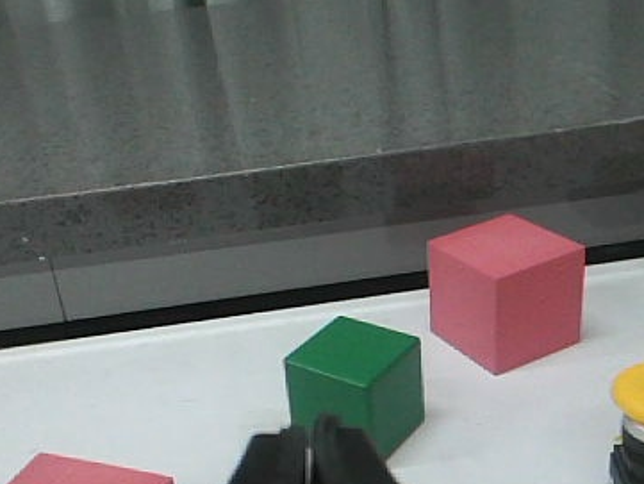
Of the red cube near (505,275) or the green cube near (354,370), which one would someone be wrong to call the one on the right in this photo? the green cube
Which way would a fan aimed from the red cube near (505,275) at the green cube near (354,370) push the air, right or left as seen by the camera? left
